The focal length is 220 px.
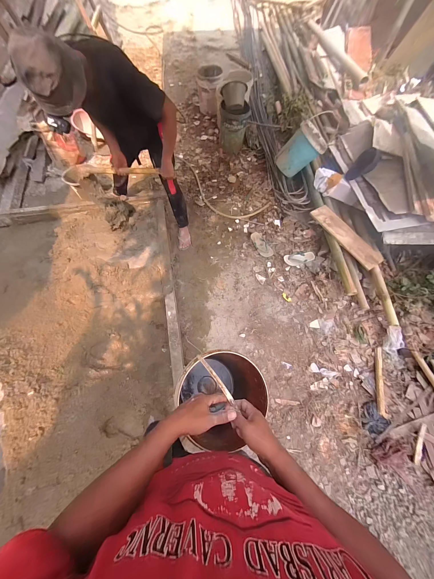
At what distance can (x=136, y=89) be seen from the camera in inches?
46.14

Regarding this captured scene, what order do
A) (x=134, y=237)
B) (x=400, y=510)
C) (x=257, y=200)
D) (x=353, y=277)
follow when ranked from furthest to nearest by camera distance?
(x=257, y=200) > (x=134, y=237) > (x=353, y=277) > (x=400, y=510)

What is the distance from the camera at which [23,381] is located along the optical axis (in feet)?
3.641

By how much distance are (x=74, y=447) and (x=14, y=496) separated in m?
0.234

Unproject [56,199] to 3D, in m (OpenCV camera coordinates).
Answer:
(-1.485, -0.833, 2.006)

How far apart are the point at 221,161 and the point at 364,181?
1.349 m

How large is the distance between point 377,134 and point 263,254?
4.399 feet

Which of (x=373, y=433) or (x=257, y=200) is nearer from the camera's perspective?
(x=373, y=433)

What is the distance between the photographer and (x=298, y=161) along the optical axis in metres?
1.915

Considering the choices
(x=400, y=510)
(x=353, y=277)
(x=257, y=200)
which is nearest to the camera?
(x=400, y=510)

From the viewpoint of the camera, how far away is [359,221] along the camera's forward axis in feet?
5.793

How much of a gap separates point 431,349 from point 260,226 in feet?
4.865

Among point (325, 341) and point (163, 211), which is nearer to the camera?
point (325, 341)

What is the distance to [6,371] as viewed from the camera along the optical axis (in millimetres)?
1121

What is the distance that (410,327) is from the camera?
1452 millimetres

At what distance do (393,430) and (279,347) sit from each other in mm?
788

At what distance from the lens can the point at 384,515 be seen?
1.116m

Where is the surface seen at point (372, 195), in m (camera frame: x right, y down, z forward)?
(1.168, -0.708, 1.627)

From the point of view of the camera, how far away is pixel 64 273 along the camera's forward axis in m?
1.660

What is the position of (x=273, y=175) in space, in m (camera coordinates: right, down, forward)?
(0.557, -1.127, 2.136)

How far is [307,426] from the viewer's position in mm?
1299

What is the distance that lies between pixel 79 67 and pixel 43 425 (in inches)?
61.55
